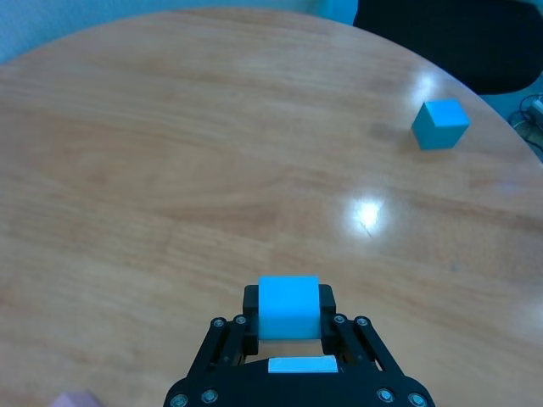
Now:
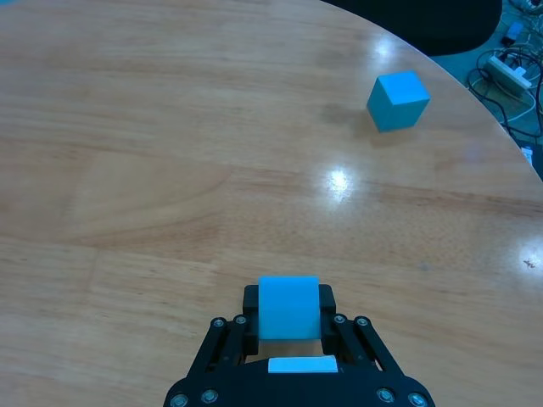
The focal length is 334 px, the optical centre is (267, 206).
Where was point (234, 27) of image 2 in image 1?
[299, 52]
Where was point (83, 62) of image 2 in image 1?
[171, 71]
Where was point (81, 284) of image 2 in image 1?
[160, 246]
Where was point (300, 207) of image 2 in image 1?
[347, 205]
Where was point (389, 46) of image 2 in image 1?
[435, 78]
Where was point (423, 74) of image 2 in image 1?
[465, 104]
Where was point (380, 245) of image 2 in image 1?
[415, 244]
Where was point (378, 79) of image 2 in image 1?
[424, 104]
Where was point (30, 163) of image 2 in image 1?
[124, 147]
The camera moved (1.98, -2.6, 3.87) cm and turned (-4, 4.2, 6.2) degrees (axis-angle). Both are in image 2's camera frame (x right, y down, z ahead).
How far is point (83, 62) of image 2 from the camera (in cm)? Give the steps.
Same point in image 1: (171, 71)
Lens distortion: small
With the camera's turn undone = (171, 71) rotated by (4, -4.2, -6.2) degrees = (124, 52)
Parallax in x = 124 - 83 = 41 px
Pixels from centre = 124 - 267 = -143 px
Depth = (focal length × move right - pixels from centre × move ahead) / parallax = (334 × 1.98 - (-143) × 3.87) / 41 = (661.32 - (-553.41)) / 41 = 1214.73 / 41 = 29.6 cm
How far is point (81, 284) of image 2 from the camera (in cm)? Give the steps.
Same point in image 1: (160, 246)
Lens distortion: small
With the camera's turn undone = (160, 246) rotated by (4, -4.2, -6.2) degrees = (137, 236)
Parallax in x = 137 - 81 = 56 px
Pixels from centre = 137 - 267 = -130 px
Depth = (focal length × move right - pixels from centre × move ahead) / parallax = (334 × 1.98 - (-130) × 3.87) / 56 = (661.32 - (-503.1)) / 56 = 1164.42 / 56 = 20.8 cm
